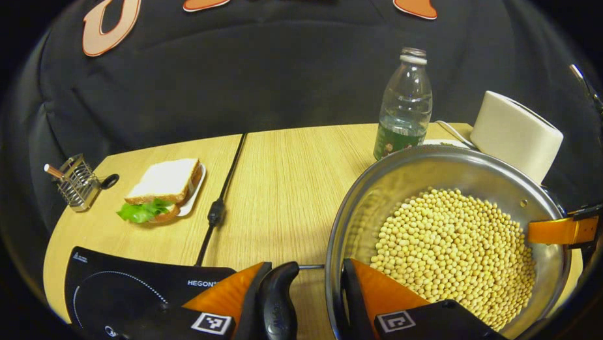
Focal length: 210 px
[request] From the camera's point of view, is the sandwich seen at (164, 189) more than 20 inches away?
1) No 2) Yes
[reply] 1)
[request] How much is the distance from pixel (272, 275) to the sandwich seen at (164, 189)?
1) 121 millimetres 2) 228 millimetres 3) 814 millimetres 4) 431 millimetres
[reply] 2)
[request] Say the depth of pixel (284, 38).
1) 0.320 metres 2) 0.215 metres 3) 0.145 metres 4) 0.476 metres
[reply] 1)
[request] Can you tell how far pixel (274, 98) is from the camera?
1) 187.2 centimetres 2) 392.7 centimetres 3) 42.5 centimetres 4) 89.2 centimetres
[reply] 3)
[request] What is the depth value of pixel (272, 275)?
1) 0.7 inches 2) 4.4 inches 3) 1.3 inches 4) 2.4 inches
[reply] 2)
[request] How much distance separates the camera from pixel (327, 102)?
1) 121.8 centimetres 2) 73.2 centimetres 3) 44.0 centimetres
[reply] 3)
